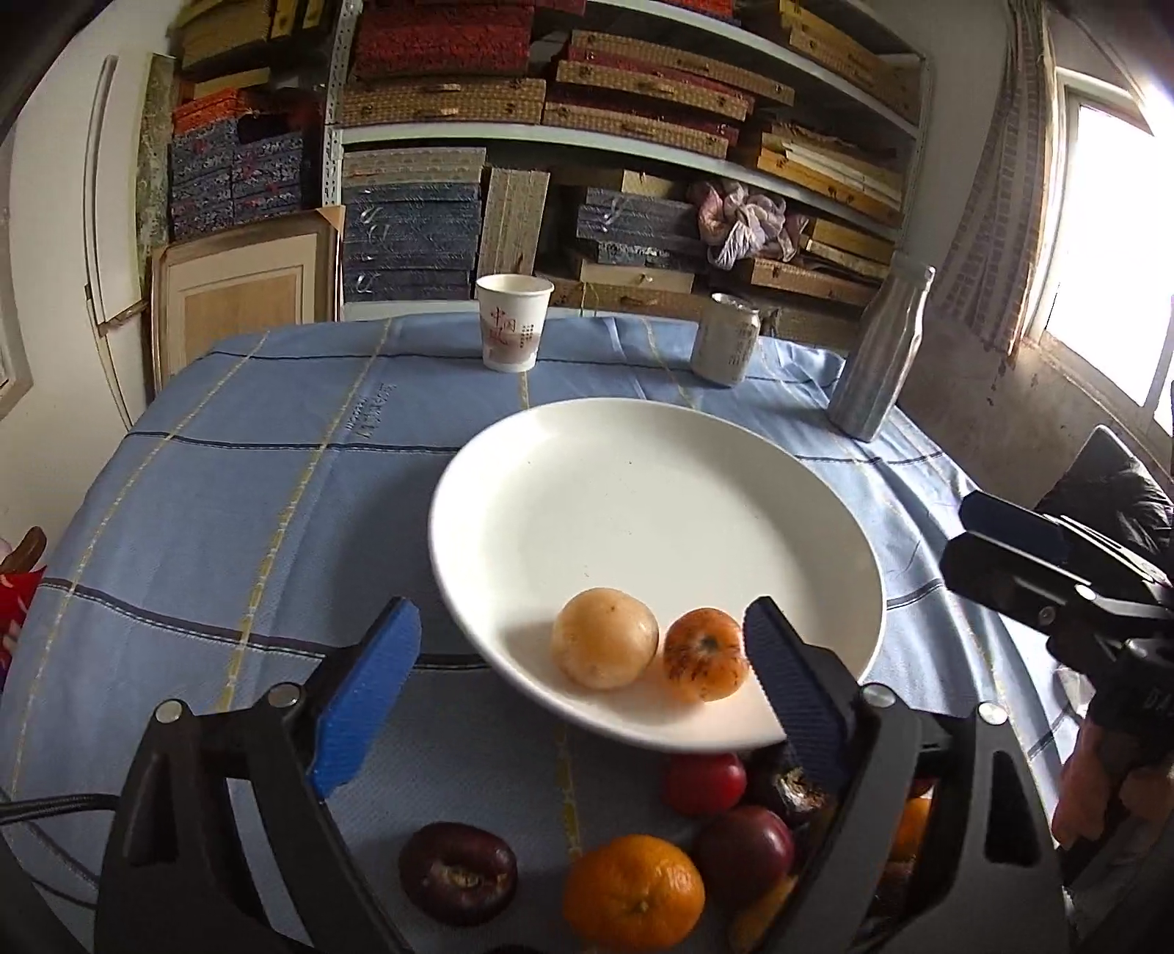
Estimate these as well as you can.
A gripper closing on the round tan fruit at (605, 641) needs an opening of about 42 mm.
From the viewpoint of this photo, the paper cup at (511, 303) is 373 mm away.
